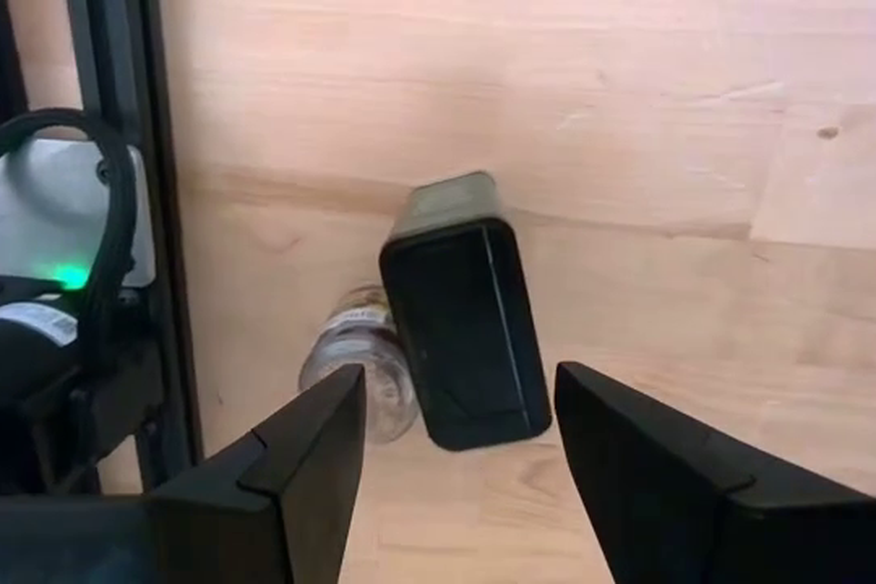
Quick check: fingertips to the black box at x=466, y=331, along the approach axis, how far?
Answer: 1.7 cm
